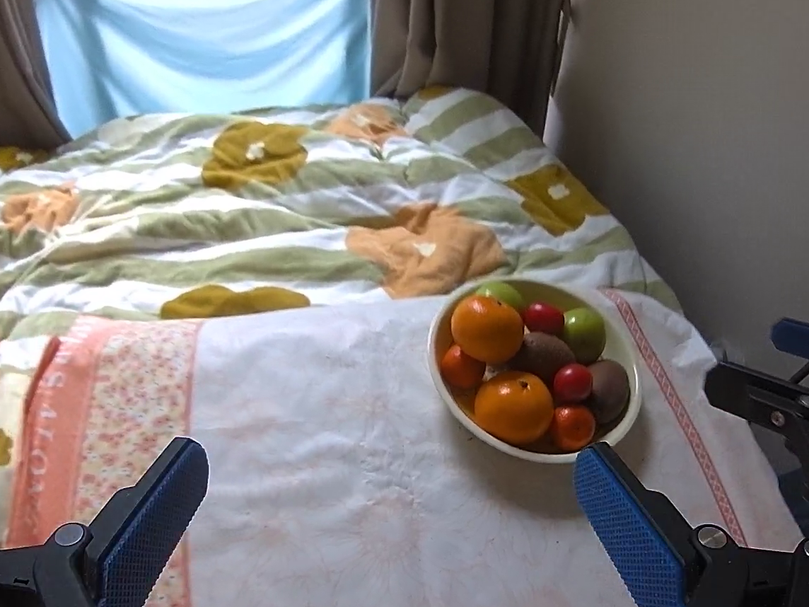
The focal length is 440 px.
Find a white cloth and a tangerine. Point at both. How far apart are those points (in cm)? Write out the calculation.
White cloth: at (412, 599), depth ~ 25.2 cm
Tangerine: at (486, 328), depth ~ 32.0 cm
Offset across the image ~ 19.2 cm
Depth offset = 32.0 - 25.2 = 6.8 cm
Total distance = sqrt(offset across the image**2 + depth offset**2) = sqrt(19.2**2 + 6.8**2) = 20.4 cm
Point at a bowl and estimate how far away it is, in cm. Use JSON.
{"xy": [620, 347], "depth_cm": 37.6}
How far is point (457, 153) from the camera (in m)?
1.05
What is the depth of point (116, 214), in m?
0.79
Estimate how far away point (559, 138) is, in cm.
130.7
